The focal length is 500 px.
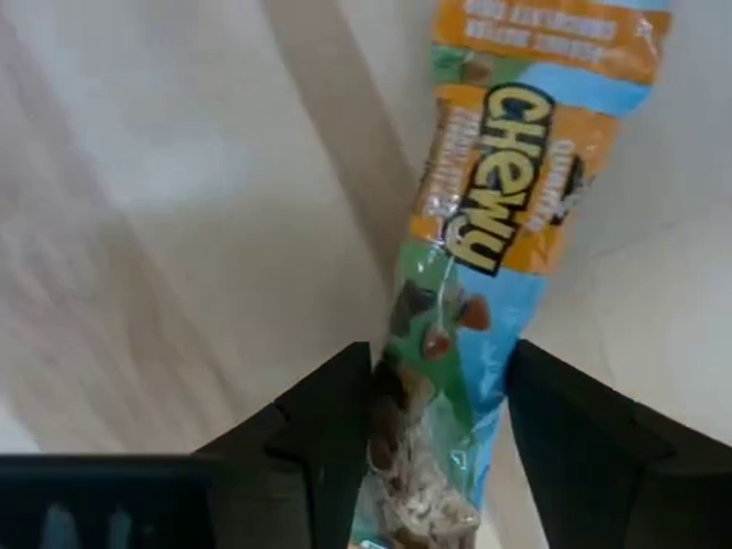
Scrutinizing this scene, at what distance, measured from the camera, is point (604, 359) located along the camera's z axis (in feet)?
0.421

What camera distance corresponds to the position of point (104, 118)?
105mm

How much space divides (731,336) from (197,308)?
0.141m

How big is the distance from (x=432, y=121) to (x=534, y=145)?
0.109ft

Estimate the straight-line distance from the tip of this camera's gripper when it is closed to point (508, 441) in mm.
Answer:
43

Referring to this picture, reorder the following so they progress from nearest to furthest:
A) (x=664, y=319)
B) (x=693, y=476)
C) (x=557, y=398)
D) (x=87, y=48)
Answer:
(x=693, y=476)
(x=557, y=398)
(x=87, y=48)
(x=664, y=319)

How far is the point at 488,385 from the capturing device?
8.8 cm

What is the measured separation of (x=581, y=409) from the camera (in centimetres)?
7.1

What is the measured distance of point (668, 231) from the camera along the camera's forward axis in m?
0.119

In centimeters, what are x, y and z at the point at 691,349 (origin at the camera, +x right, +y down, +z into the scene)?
(9.0, 2.1, 12.9)

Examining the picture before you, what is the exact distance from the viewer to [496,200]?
8.3 centimetres

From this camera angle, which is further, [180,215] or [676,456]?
[180,215]

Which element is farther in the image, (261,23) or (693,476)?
(261,23)

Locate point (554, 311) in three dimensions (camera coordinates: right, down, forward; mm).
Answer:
(48, 10, 124)

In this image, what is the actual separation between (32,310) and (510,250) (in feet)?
0.347

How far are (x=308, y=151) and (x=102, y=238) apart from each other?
4.9cm

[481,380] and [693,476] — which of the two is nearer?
[693,476]

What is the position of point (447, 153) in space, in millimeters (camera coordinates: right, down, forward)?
(14, -21, 86)

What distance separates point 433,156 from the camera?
8.8cm

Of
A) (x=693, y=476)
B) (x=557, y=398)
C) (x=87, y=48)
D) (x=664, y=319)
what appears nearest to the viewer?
(x=693, y=476)

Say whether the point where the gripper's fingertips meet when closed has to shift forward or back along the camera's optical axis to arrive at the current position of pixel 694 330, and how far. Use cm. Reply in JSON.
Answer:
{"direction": "forward", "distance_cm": 1.9}

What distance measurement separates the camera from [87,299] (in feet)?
0.380

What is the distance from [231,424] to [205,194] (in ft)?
0.190

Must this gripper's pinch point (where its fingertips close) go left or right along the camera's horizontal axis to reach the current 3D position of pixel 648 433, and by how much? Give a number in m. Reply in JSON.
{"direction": "right", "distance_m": 0.020}

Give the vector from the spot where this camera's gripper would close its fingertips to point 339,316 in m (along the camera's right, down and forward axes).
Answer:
(-0.023, -0.010, 0.012)

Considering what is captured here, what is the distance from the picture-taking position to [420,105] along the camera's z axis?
108 mm

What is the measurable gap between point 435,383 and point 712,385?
3.83 inches
